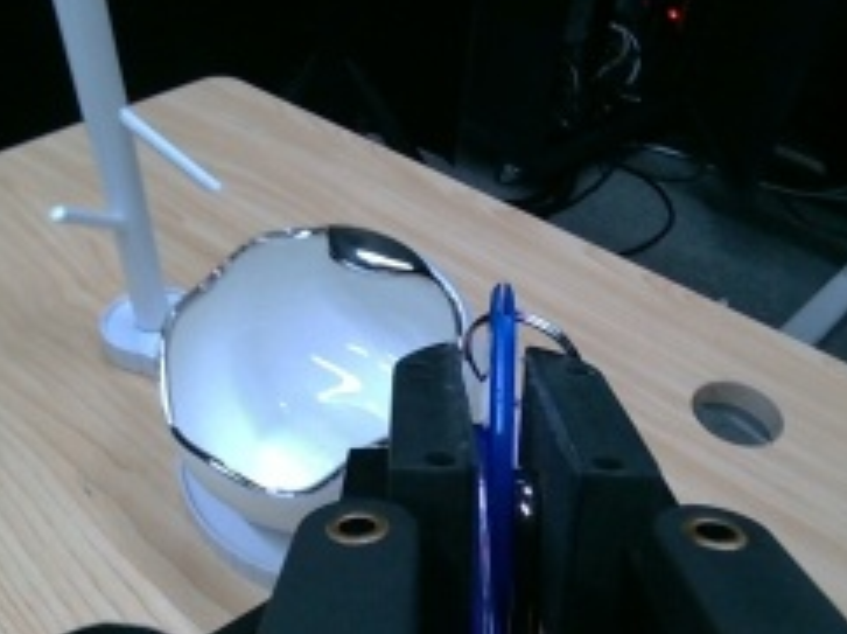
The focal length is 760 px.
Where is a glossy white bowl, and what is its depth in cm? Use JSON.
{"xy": [288, 334], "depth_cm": 37.2}
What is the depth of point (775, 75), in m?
1.458
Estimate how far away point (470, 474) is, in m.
0.079
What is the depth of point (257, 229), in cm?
52.5
